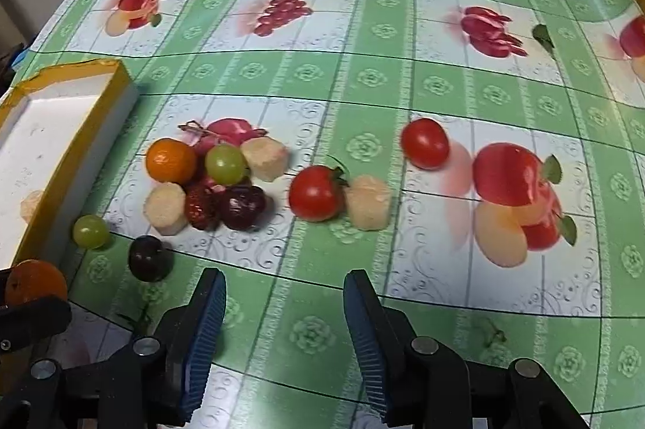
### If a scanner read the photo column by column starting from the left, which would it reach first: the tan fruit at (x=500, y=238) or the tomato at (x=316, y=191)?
the tomato

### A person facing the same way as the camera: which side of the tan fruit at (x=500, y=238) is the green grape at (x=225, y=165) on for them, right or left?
left

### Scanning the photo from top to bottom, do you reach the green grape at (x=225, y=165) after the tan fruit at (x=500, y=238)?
no

